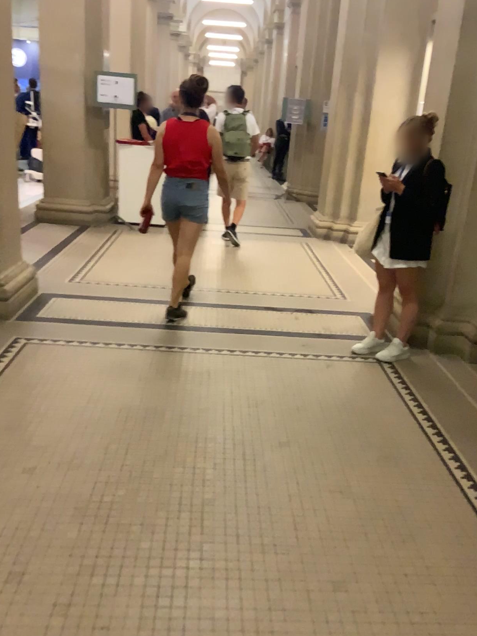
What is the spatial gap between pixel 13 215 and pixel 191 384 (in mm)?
1926

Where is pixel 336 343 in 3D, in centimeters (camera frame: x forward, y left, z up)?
(432, -68, -18)

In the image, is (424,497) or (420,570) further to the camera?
(424,497)

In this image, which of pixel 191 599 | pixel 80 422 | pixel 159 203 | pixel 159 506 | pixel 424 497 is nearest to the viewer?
pixel 191 599

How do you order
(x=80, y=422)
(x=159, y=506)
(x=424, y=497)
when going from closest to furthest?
1. (x=159, y=506)
2. (x=424, y=497)
3. (x=80, y=422)

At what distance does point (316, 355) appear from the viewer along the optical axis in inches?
161

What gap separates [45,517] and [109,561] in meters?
0.35

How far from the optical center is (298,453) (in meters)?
2.85

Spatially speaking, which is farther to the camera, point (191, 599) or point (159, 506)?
point (159, 506)

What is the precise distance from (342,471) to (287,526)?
50cm

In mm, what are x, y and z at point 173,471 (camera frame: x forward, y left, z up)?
(2631, 275, -651)

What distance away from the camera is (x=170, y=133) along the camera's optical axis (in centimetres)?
435

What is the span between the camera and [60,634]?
1.77m

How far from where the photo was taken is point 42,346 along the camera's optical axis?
3.94 meters

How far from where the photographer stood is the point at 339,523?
236cm

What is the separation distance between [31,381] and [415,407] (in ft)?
6.95

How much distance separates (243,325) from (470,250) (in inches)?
64.9

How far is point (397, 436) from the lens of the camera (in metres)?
3.08

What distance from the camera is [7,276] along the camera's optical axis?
4.41 meters

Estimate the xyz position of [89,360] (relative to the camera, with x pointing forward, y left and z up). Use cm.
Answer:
(375, 90, -26)

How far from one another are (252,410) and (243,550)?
1123 mm

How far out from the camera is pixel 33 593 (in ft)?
6.27
